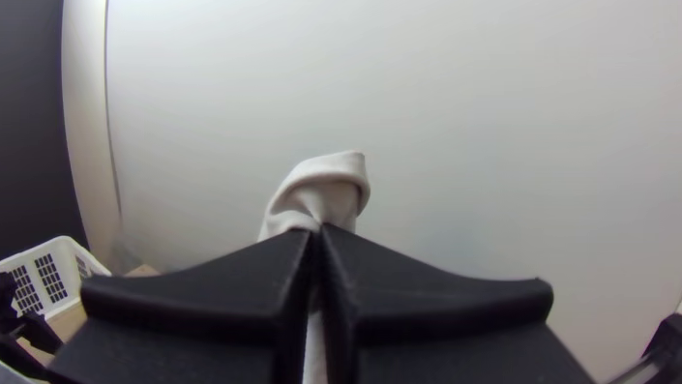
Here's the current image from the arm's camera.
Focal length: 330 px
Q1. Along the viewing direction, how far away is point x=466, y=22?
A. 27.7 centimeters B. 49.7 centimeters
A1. B. 49.7 centimeters

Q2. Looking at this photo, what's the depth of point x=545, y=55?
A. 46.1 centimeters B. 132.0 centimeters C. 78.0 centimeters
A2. A. 46.1 centimeters

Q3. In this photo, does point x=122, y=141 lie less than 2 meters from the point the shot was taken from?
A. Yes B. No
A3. A. Yes

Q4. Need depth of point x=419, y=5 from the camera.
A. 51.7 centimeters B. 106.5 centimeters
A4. A. 51.7 centimeters

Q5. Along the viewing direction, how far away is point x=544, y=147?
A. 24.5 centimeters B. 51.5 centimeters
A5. B. 51.5 centimeters

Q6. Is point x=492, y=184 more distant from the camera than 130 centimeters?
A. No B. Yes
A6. A. No

